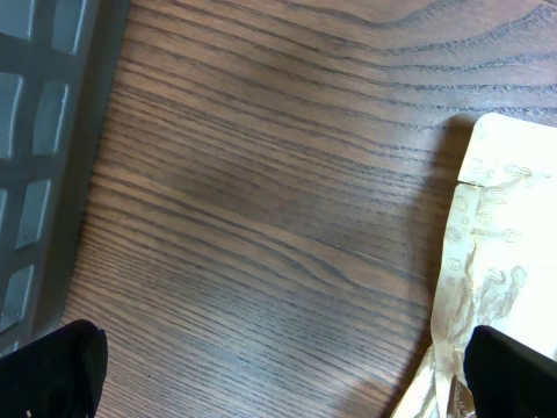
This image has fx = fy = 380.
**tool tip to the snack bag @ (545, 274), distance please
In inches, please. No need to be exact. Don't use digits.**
four inches

